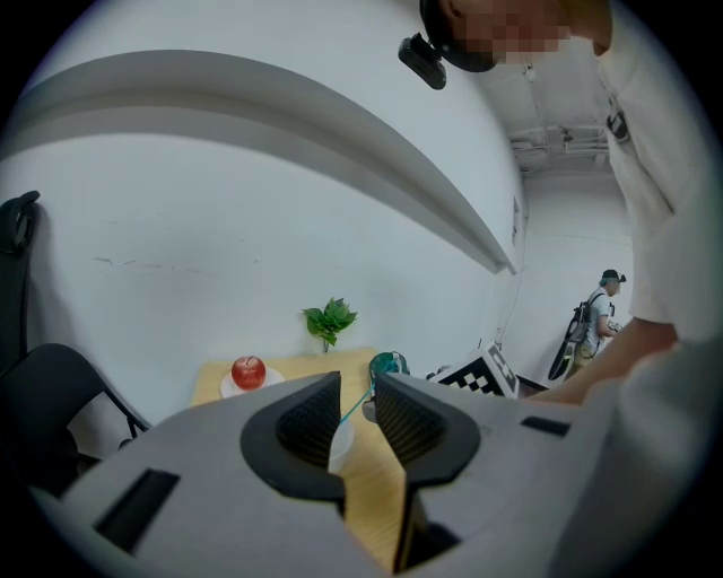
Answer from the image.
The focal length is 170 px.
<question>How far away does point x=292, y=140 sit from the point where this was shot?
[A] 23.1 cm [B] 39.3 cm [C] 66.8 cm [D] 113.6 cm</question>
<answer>B</answer>
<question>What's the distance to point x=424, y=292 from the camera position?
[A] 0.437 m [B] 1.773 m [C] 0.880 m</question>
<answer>C</answer>
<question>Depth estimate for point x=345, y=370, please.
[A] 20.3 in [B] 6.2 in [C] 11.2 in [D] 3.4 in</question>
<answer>A</answer>
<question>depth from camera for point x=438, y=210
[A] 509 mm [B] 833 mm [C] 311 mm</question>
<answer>B</answer>
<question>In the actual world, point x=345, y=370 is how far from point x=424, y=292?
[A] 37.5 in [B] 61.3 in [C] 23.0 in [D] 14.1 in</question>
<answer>C</answer>
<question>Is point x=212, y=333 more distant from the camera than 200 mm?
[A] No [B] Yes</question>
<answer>B</answer>
